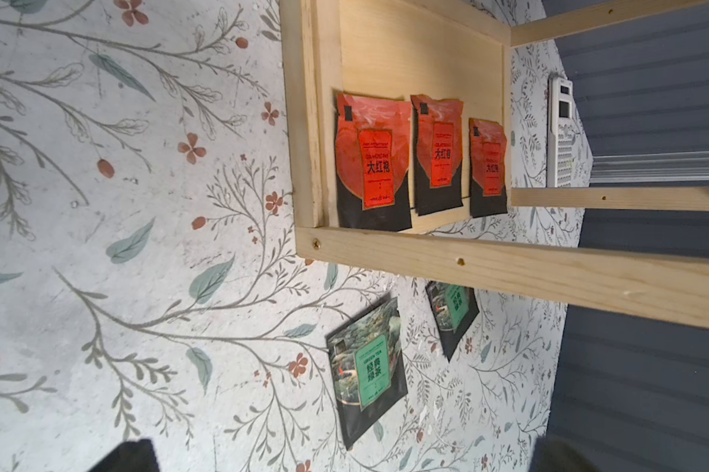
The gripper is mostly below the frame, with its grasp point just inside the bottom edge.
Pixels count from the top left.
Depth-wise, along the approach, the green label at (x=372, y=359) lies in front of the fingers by 178 millimetres.
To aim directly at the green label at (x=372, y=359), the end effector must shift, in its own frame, down.
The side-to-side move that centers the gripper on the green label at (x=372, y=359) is 27 millimetres right.
